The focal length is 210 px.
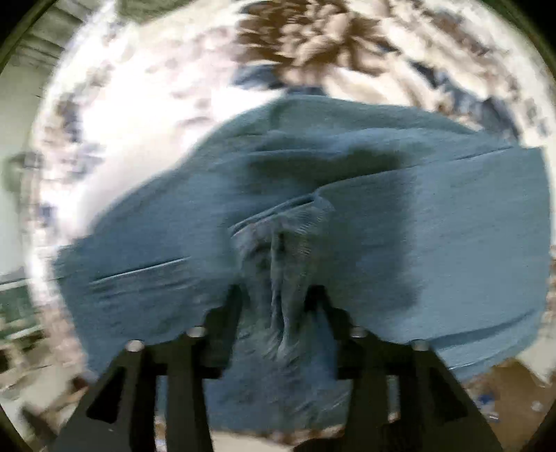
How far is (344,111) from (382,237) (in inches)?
2.62

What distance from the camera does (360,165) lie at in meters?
0.091

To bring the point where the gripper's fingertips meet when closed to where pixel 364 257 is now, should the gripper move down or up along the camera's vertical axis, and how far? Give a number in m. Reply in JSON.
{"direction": "up", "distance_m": 0.026}

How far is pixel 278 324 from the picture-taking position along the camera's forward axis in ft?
0.302

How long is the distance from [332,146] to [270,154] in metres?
0.029

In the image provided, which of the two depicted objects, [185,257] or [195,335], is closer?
[195,335]

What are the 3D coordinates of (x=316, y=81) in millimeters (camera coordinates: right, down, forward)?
(24, -91, 101)

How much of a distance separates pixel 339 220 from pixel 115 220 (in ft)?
0.396

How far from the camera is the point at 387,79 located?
3.79 inches

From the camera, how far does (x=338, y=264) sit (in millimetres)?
93

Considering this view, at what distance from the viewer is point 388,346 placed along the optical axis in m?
0.061

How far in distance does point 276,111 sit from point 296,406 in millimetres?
151

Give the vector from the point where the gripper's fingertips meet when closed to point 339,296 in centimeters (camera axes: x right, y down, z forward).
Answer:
(2.8, -0.9, -3.7)

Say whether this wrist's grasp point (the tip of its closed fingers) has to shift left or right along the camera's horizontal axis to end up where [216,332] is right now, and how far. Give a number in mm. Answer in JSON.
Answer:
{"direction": "left", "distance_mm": 24}

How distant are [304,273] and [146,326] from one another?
0.091m

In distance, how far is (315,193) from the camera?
0.297 feet

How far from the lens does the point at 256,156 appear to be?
9.3cm

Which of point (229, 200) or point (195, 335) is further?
point (229, 200)

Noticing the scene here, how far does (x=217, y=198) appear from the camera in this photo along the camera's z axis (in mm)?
96

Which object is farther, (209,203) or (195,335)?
(209,203)

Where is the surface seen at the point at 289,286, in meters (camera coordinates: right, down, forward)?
(0.006, 0.021, 0.090)

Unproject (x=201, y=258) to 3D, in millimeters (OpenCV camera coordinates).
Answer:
(-35, 10, 97)

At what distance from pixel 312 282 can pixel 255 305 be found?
2.8cm

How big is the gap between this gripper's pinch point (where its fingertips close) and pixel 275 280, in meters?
0.043

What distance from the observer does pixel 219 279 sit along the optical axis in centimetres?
9.6
